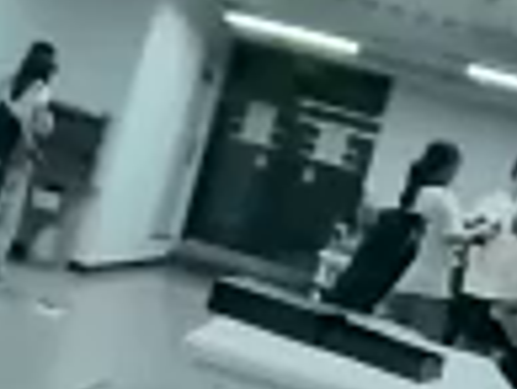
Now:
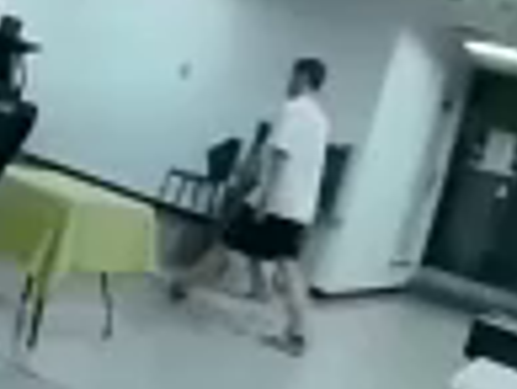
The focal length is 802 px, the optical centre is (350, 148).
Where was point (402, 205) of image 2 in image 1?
[161, 176]
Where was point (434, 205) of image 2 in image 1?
[194, 176]
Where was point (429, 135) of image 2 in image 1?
[188, 106]
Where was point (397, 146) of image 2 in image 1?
[155, 117]
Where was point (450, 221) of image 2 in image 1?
[210, 191]
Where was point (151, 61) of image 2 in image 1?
out of view
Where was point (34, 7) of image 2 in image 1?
out of view
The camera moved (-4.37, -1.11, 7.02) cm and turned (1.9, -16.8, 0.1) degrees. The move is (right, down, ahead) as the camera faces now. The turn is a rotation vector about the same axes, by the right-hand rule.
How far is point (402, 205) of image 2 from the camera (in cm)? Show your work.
Same point in image 1: (161, 176)
Lens distortion: small
With the camera's turn undone = (161, 176) rotated by (-1.9, 16.8, -0.1) degrees = (400, 202)
Parallax in y = 202 - 205 = -3 px, too small to triangulate
Depth ≈ 548.4 cm
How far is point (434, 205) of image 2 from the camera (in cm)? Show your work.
Same point in image 1: (194, 176)
Lens distortion: small
With the camera's turn undone = (194, 176) rotated by (-1.9, 16.8, -0.1) degrees = (431, 202)
Parallax in x = 431 - 434 = -3 px, too small to triangulate
Depth ≈ 545.7 cm
